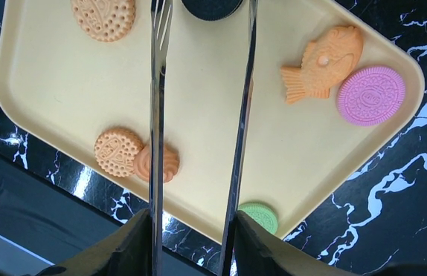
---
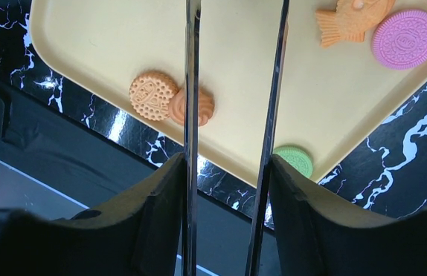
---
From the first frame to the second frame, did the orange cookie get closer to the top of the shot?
Yes
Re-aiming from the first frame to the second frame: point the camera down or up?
Down
